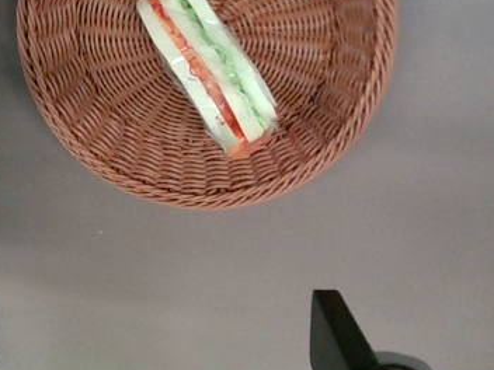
Prompt: To centre the basket @ (80,117), which direction would be counterproductive to pan, right or left?
Response: right

Prompt: If you pull the basket @ (80,117) toward the centre of the photo, on which side of it are you, right or left?
Response: right

